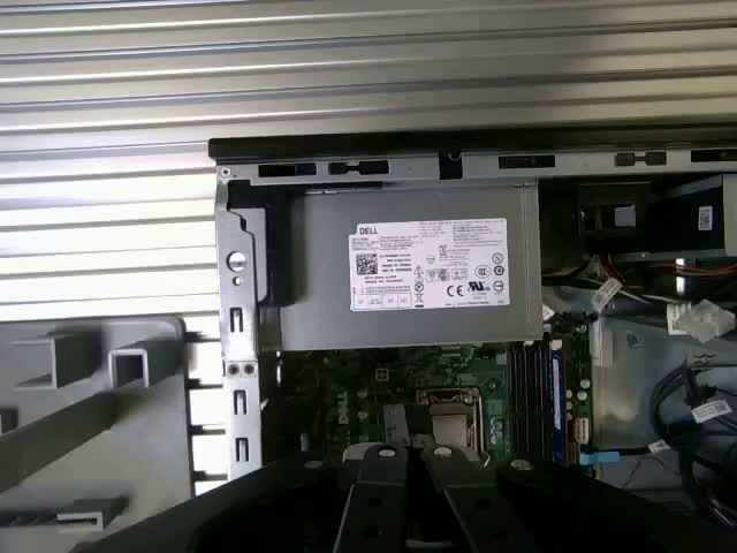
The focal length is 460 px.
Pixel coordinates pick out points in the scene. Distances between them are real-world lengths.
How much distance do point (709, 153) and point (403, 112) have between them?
0.220 m

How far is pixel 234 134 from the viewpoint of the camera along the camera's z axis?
1.225ft

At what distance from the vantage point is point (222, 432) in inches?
15.02

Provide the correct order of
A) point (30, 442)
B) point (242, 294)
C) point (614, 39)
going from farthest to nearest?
point (614, 39)
point (30, 442)
point (242, 294)

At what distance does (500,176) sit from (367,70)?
0.683ft

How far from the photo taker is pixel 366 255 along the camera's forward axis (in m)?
0.224

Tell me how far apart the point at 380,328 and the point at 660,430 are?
0.305 metres

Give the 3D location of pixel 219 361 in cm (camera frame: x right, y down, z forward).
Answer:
(-12.5, 6.7, 37.9)

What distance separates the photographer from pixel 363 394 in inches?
14.40

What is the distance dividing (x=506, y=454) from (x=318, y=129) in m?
0.307

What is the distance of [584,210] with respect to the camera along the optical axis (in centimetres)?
22.7

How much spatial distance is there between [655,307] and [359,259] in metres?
0.263

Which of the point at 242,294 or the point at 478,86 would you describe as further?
the point at 478,86

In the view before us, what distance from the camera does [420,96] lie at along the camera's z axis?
371 millimetres

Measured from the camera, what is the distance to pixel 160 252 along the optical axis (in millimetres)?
377

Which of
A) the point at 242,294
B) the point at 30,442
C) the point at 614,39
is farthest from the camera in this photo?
the point at 614,39

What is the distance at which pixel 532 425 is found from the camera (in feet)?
1.188

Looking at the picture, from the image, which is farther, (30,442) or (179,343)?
(179,343)

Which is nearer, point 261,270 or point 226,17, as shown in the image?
point 261,270

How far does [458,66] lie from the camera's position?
36.9cm

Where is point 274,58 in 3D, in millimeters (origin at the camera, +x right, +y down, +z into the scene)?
(-78, -183, 371)

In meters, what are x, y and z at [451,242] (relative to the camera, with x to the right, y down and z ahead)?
(0.041, -0.019, 0.224)

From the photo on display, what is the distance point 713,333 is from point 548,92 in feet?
0.732
